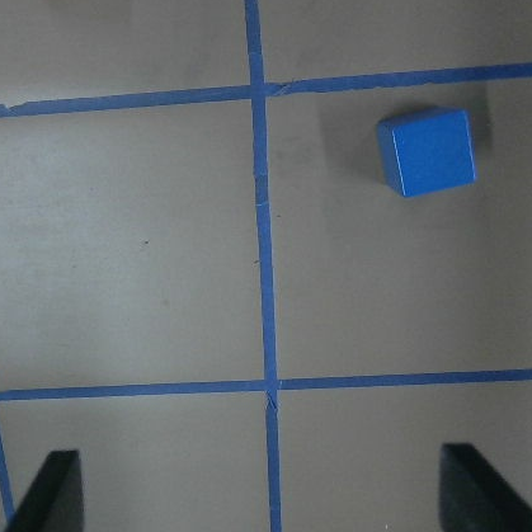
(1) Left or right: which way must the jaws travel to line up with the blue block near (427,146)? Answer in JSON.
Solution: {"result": "right"}
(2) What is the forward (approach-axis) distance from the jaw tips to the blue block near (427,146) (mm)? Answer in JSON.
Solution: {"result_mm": 240}
